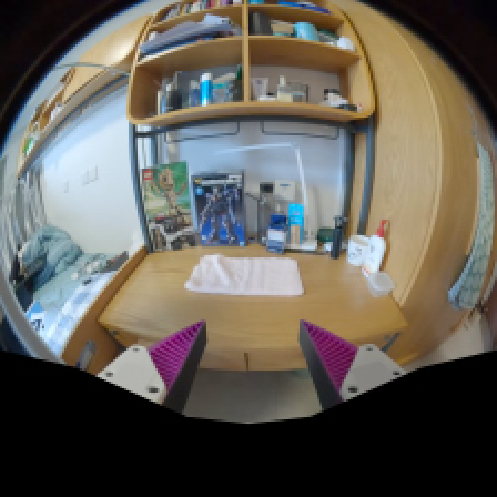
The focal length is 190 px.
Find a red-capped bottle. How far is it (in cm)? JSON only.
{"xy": [382, 231], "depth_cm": 50.6}
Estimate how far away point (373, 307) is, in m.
0.455
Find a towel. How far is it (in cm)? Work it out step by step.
Pixel: (245, 276)
Edge pixels: (192, 272), (301, 279)
Size in pixels = √((301 − 192)² + (279 − 272)²) = 109 px
True size ≈ 35.6 cm
Distance from the camera = focal length × true size ÷ size in pixels = 190 × 35.6 ÷ 109 = 62.1 cm
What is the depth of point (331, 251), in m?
0.701
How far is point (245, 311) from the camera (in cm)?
48.9
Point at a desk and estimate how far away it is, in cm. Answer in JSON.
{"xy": [167, 311], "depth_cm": 48.5}
